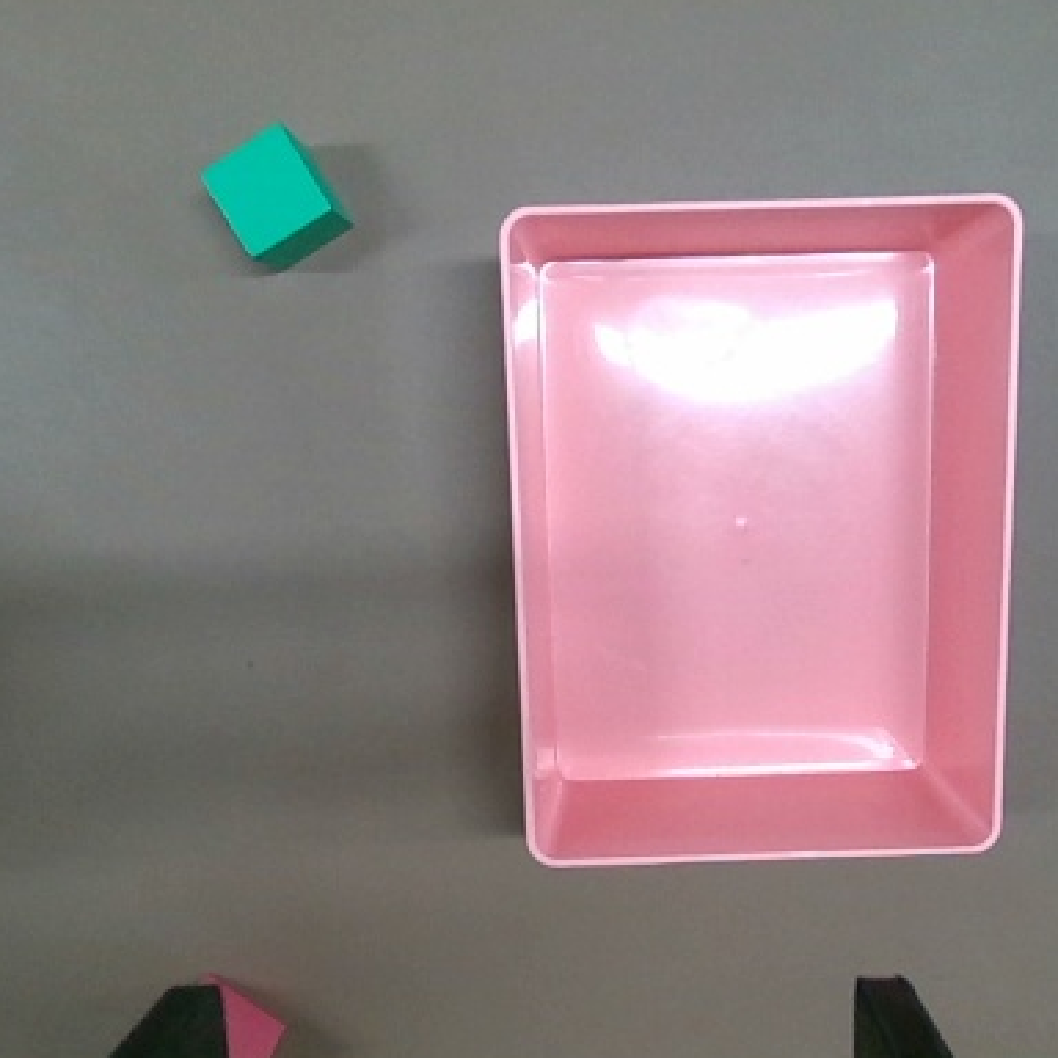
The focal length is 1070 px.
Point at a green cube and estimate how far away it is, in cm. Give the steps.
Position in the image: (276, 196)
Edges: (229, 229), (319, 171)
Apparent size = √((319 - 229)² + (229 - 171)²) = 107 px
Real size ≈ 5.4 cm
Depth = focal length × real size / apparent size = 1070 × 5.4 / 107 = 54.0 cm
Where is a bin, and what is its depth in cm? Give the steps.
Position in the image: (993, 522)
Edges: (759, 205), (776, 857)
Apparent size = √((776 - 759)² + (857 - 205)²) = 652 px
Real size ≈ 32.4 cm
Depth = focal length × real size / apparent size = 1070 × 32.4 / 652 = 53.2 cm
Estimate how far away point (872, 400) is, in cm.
59.6
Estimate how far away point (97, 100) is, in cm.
56.6
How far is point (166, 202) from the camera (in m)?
0.58
